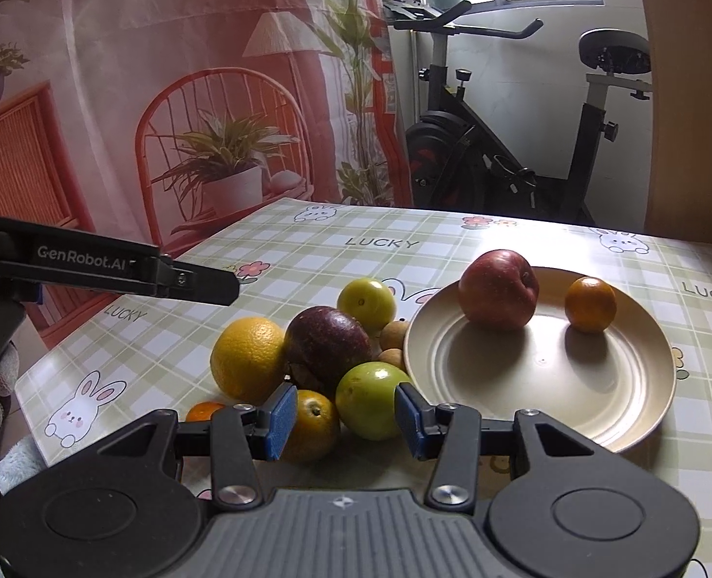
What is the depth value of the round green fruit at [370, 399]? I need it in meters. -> 0.188
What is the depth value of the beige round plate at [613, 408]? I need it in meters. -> 0.180
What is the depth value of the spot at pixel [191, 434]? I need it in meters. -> 0.081
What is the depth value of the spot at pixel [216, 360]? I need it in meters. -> 0.231
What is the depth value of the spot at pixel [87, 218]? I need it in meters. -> 0.553
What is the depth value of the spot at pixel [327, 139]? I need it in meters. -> 0.917
